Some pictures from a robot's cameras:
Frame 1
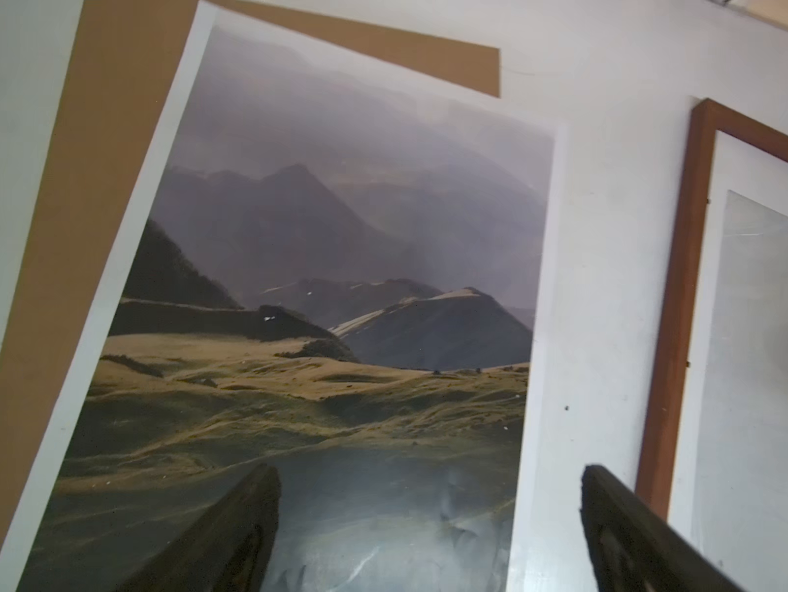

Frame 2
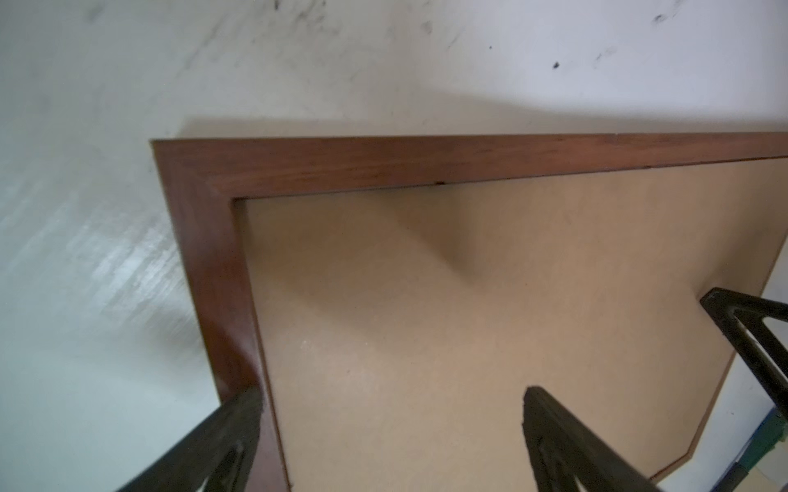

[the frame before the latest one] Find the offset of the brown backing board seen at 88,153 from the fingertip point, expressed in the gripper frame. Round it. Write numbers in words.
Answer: left twenty-two centimetres / up seven centimetres / forward seventeen centimetres
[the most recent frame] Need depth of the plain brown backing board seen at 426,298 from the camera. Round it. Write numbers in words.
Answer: twelve centimetres
